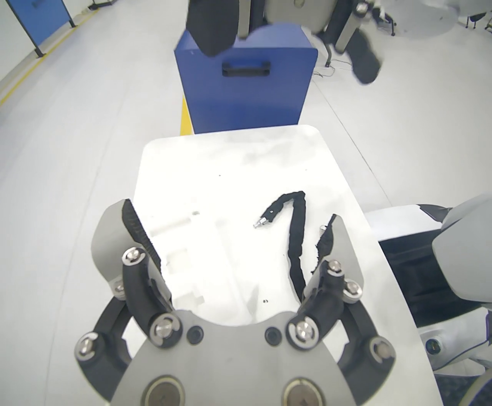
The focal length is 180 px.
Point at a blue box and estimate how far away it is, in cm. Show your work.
Location: (253, 85)
Edge pixels: (182, 83), (312, 71)
Size in pixels = sqrt((312 - 182)**2 + (83 - 71)**2) = 131 px
Physical size ~ 40.7 cm
Distance = focal length * physical size / size in pixels = 180 * 40.7 / 131 = 55.9 cm
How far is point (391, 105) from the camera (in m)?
1.76
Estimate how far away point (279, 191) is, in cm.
50.8
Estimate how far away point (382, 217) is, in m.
0.75
